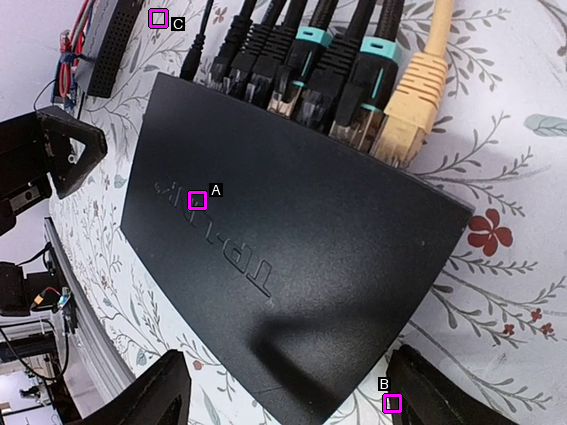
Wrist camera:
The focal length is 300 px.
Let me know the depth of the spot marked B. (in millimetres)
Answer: 88 millimeters
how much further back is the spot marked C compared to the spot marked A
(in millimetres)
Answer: 79 millimeters
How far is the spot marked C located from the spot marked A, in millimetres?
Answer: 186 millimeters
